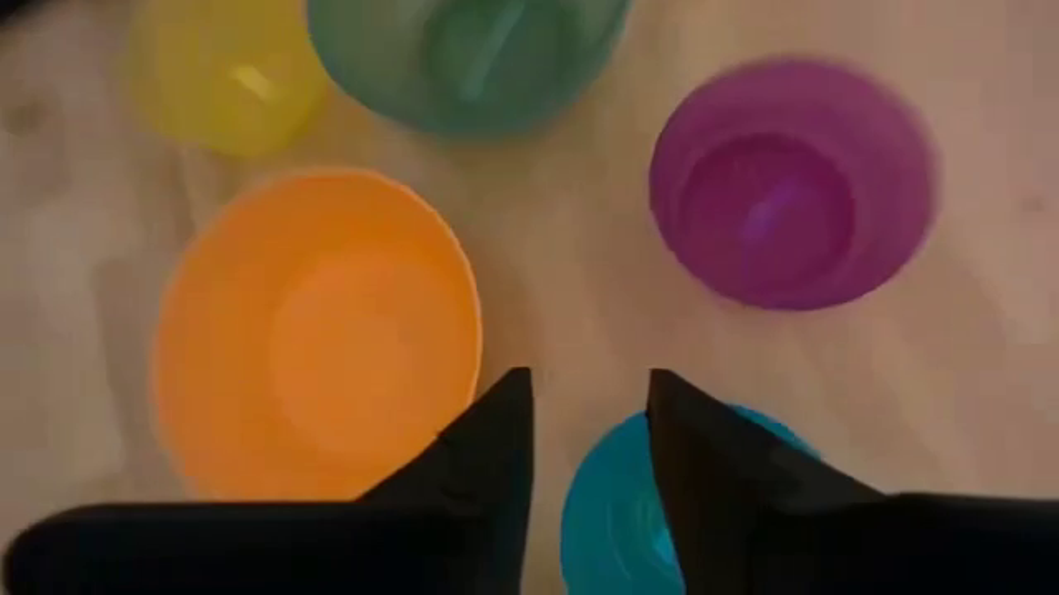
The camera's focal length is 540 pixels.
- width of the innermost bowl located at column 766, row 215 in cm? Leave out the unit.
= 9.1
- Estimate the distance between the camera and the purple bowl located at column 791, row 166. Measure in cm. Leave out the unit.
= 28.4
